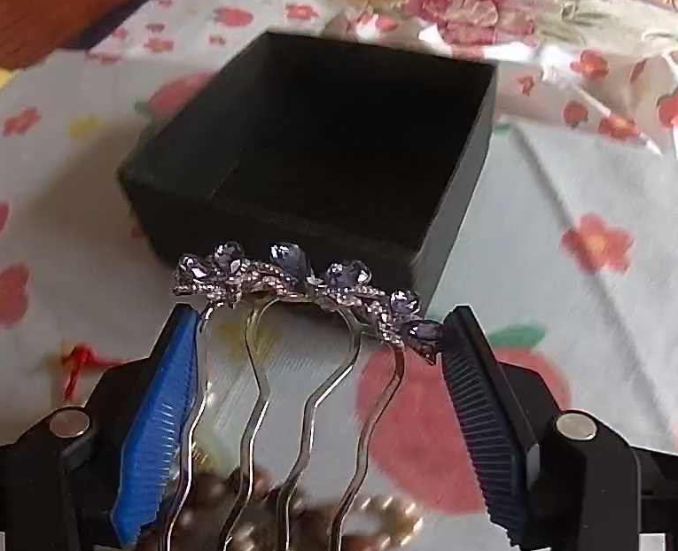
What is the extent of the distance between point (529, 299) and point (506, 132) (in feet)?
0.36

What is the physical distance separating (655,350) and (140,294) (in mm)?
221

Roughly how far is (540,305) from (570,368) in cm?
3.1

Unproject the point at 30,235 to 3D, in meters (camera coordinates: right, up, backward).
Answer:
(-0.168, 0.017, -0.265)

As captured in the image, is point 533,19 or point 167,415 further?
point 533,19

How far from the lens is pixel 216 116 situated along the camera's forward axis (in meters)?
0.25

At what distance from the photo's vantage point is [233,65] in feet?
0.82

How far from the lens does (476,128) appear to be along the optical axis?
0.666 feet

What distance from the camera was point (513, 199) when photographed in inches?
9.94

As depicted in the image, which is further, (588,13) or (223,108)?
(588,13)

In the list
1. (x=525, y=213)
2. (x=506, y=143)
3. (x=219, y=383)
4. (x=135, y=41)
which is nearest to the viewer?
(x=219, y=383)

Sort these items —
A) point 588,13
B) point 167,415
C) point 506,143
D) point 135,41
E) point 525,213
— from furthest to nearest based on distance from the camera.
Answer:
point 588,13
point 135,41
point 506,143
point 525,213
point 167,415

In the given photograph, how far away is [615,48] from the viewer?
820 millimetres

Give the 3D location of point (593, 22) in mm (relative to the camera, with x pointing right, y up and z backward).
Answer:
(493, 461, -877)

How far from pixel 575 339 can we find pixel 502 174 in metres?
0.10

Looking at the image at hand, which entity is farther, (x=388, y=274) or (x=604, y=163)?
(x=604, y=163)

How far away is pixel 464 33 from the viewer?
866 millimetres

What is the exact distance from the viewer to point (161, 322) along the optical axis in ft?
0.74

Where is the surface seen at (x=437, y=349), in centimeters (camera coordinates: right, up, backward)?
(2.1, -1.7, -11.9)

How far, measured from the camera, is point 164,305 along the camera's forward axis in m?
0.23

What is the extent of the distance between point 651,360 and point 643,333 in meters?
0.01

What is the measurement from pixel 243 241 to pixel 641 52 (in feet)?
3.02

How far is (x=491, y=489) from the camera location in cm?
8.6
